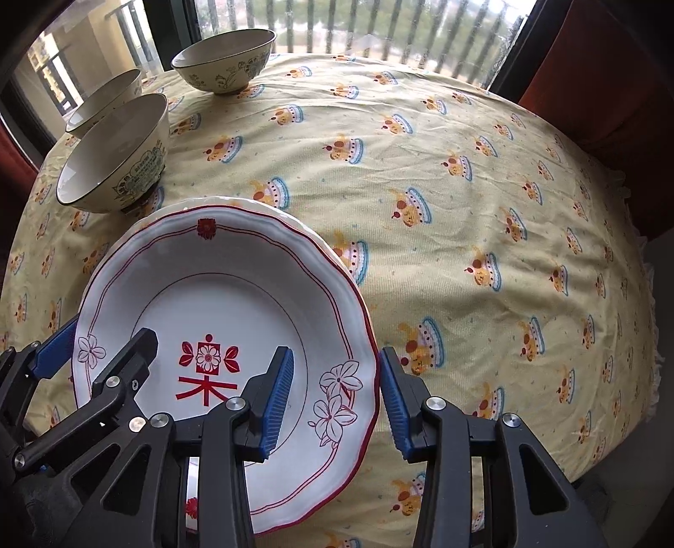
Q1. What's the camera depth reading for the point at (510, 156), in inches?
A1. ~9.6 in

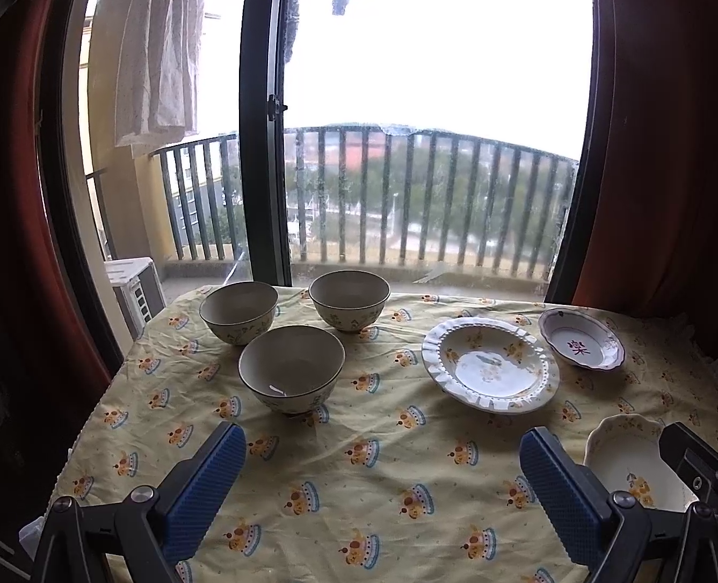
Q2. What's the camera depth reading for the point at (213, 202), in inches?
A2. ~87.8 in

